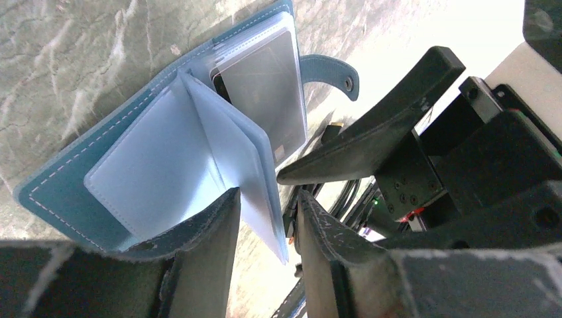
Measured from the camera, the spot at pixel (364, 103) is 0.320 metres away.
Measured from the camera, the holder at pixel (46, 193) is 0.108 metres away.
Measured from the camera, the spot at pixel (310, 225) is 0.095 metres away.
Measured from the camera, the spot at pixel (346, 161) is 0.186 metres away.
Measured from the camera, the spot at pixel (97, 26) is 0.102 metres away.
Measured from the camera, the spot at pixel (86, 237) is 0.126 metres away.
